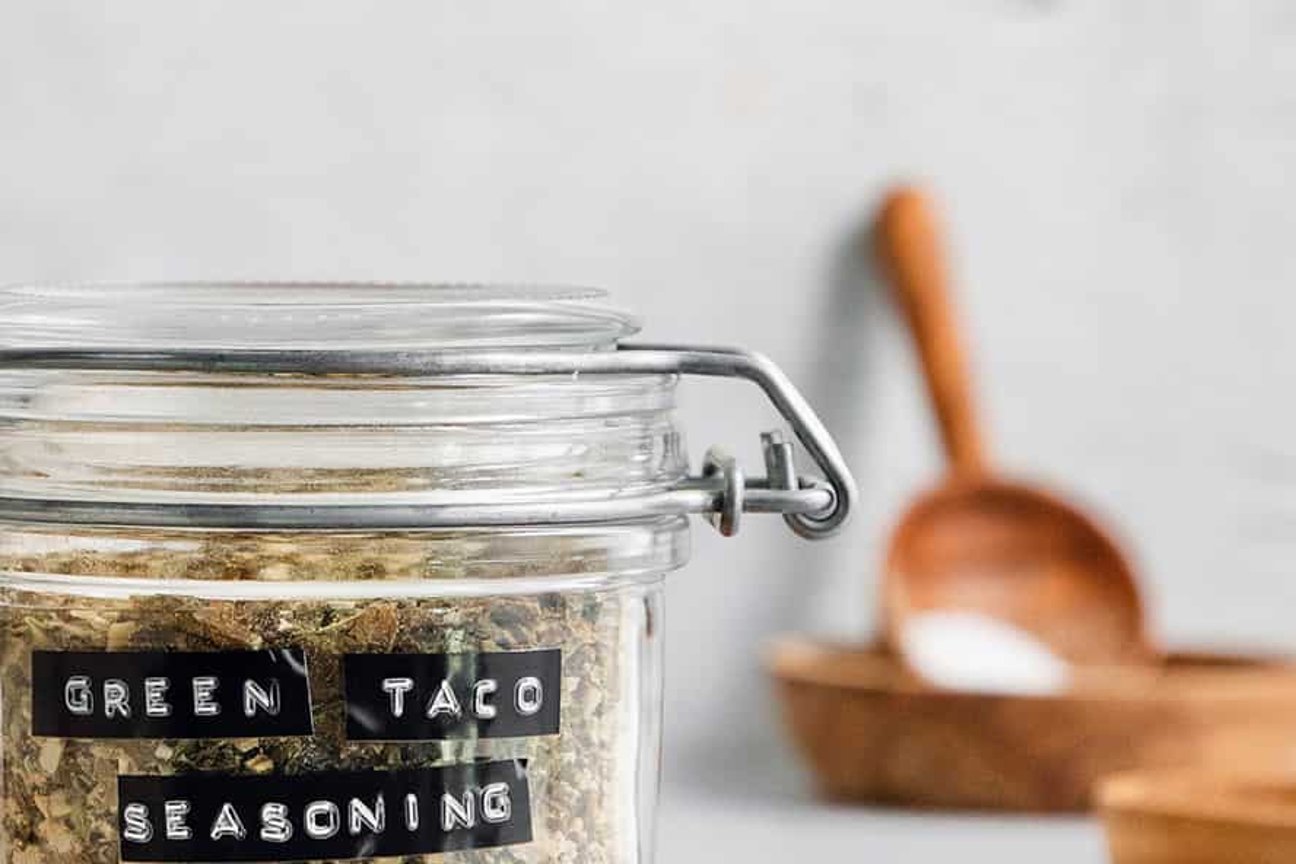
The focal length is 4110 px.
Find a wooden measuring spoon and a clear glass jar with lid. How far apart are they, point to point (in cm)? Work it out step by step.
Wooden measuring spoon: at (988, 510), depth ≈ 82.5 cm
Clear glass jar with lid: at (301, 653), depth ≈ 44.1 cm
Difference across the image ≈ 14.4 cm
Depth difference = 82.5 - 44.1 = 38.4 cm
Straight-line distance = √(difference across the image² + depth difference²) = √(14.4² + 38.4²) = 41.0 cm
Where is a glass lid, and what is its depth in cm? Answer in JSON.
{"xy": [295, 314], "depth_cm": 45.4}
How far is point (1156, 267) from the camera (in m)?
0.85
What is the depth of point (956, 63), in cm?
84.6
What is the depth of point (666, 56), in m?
0.84
